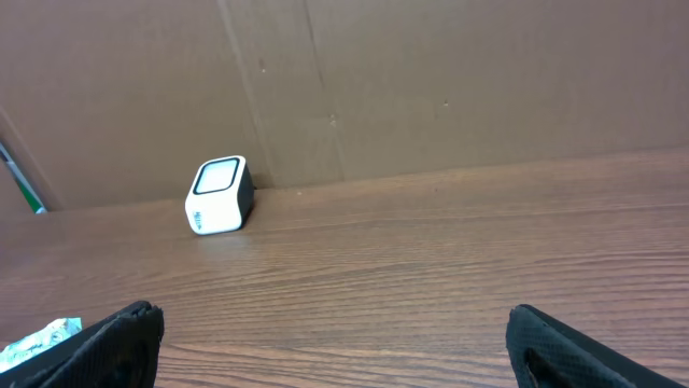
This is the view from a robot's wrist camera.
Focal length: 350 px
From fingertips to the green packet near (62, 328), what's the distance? 42.4 centimetres in a straight line.
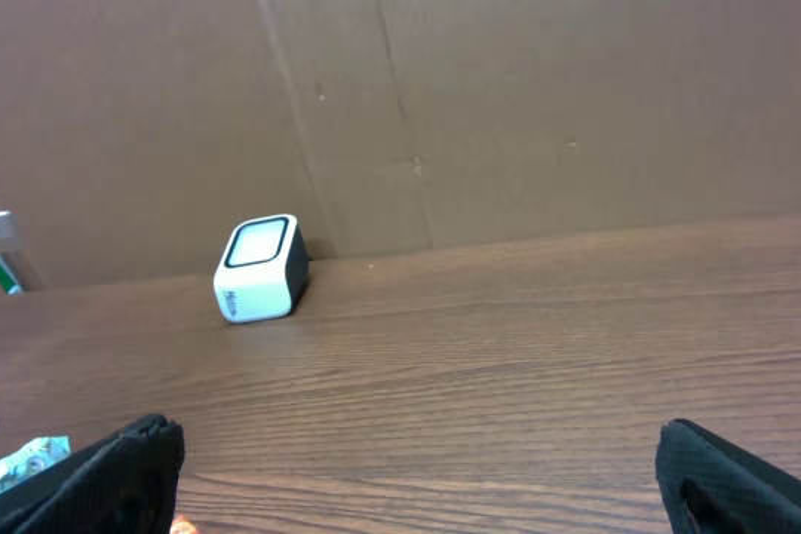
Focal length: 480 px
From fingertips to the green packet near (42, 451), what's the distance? 42.4 centimetres in a straight line.
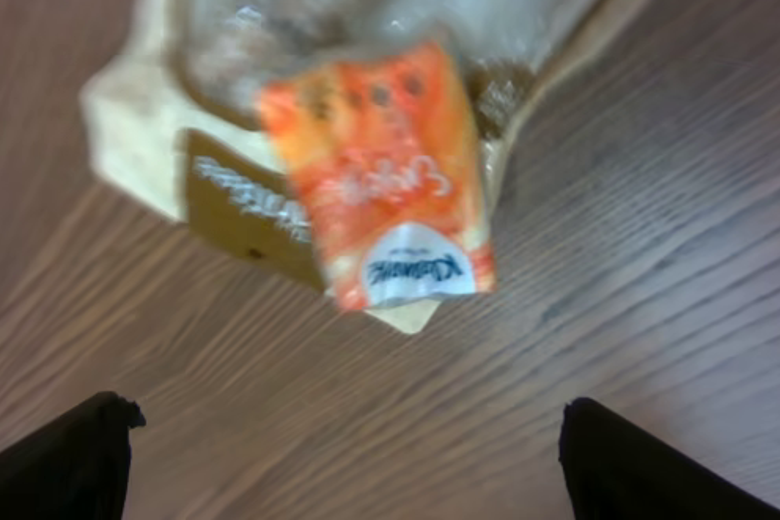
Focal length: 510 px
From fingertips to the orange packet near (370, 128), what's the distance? 7.3 centimetres in a straight line.
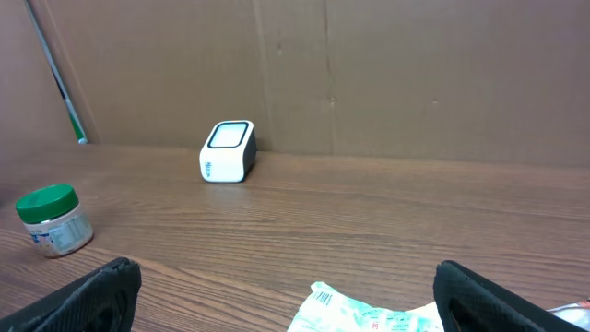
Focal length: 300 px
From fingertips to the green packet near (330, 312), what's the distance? 20.4 centimetres in a straight line.
